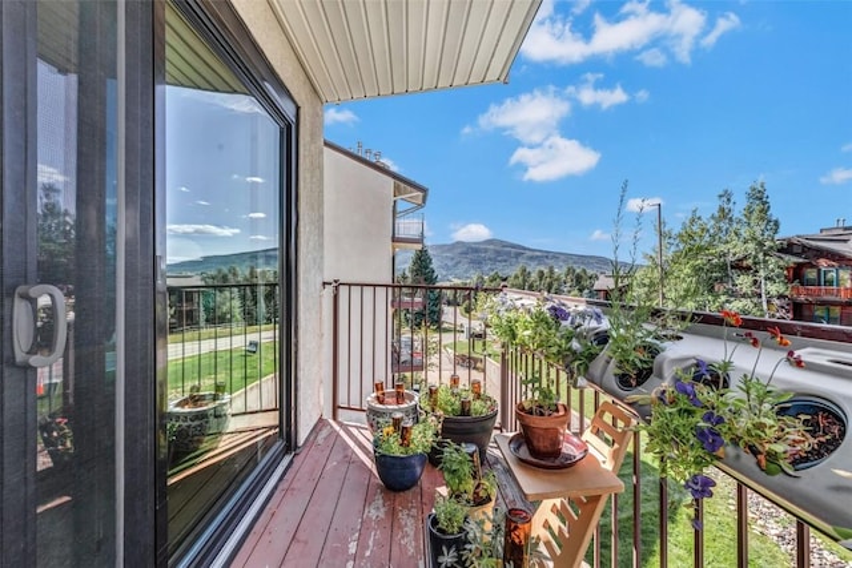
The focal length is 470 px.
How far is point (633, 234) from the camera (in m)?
1.599
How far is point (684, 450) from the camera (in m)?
1.147
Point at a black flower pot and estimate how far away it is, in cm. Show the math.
Location: (400, 470)
Edges: (376, 470), (422, 470)
Apparent span = 422 − 376 = 46 px
Actual span ≈ 23.5 cm
Distance = focal length × actual span ÷ apparent span = 470 × 23.5 ÷ 46 = 240.1 cm
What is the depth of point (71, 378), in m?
1.117
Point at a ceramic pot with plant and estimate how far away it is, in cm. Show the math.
Location: (542, 418)
Edges: (535, 371), (546, 459)
Apparent span = √((546 − 535)² + (459 − 371)²) = 89 px
Actual span ≈ 32.8 cm
Distance = focal length × actual span ÷ apparent span = 470 × 32.8 ÷ 89 = 173.2 cm
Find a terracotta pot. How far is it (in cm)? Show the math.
Location: (543, 431)
Edges: (518, 403), (561, 454)
Apparent span = √((561 − 518)² + (454 − 403)²) = 67 px
Actual span ≈ 24.3 cm
Distance = focal length × actual span ÷ apparent span = 470 × 24.3 ÷ 67 = 170.5 cm
